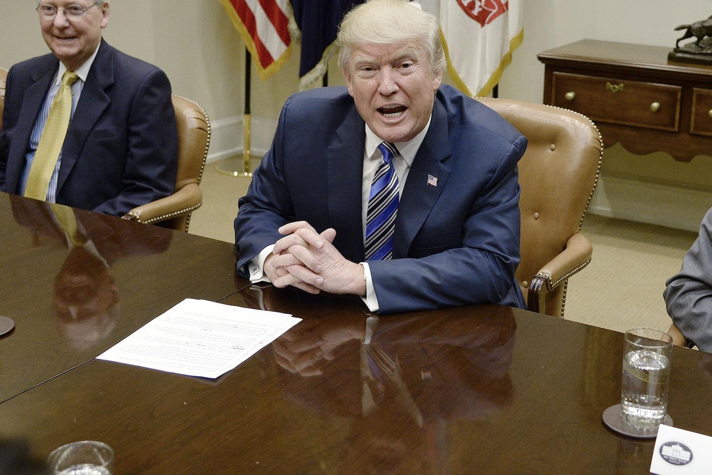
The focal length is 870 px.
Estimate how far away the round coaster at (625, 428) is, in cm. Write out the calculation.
Edge pixels: (604, 410), (672, 425)
Real span ≈ 10.7 cm
Apparent span = √((672 - 604)² + (425 - 410)²) = 70 px
Depth = focal length × real span / apparent span = 870 × 10.7 / 70 = 133.0 cm
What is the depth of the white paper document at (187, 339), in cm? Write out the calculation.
Edge pixels: (98, 358), (301, 318)
Real span ≈ 37.4 cm
Apparent span = √((301 - 98)² + (358 - 318)²) = 207 px
Depth = focal length × real span / apparent span = 870 × 37.4 / 207 = 157.2 cm
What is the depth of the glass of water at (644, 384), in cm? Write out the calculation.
Edge pixels: (649, 328), (642, 429)
Real span ≈ 15.4 cm
Apparent span = √((649 - 642)² + (429 - 328)²) = 101 px
Depth = focal length × real span / apparent span = 870 × 15.4 / 101 = 132.7 cm
